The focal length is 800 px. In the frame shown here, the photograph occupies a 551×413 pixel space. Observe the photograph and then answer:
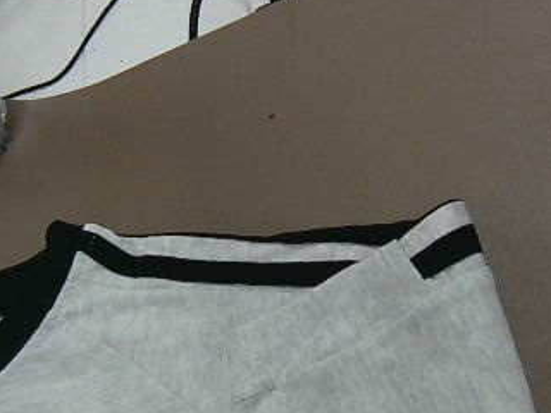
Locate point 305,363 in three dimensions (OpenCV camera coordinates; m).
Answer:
(0.012, 0.064, 0.321)

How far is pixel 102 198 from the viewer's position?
16.67 inches

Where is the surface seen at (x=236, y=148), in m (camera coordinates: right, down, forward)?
(-0.019, -0.029, 0.405)

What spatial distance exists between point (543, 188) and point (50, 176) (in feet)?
0.87

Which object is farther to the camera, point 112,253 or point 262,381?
point 112,253

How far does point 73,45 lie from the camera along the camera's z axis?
0.69 metres

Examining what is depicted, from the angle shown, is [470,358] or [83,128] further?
[83,128]

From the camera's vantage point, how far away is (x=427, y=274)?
297mm

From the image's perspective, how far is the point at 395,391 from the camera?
29.8cm

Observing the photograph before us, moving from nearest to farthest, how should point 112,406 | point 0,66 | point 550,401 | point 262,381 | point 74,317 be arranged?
point 550,401 < point 262,381 < point 112,406 < point 74,317 < point 0,66

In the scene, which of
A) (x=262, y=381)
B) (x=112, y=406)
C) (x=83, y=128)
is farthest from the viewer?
(x=83, y=128)

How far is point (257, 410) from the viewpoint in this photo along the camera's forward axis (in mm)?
318

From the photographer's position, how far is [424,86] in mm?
378

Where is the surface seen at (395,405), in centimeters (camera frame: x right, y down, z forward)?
(4.5, 7.6, 29.6)

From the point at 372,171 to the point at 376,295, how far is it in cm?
7.3

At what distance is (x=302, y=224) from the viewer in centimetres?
36.5

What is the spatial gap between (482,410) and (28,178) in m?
0.29

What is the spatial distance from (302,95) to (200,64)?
0.240 ft

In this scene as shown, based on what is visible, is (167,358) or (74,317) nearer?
(167,358)

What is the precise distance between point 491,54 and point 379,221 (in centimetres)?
9.7

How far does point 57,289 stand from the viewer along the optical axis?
0.39m

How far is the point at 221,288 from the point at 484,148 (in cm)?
13.1

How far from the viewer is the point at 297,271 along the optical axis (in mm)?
347
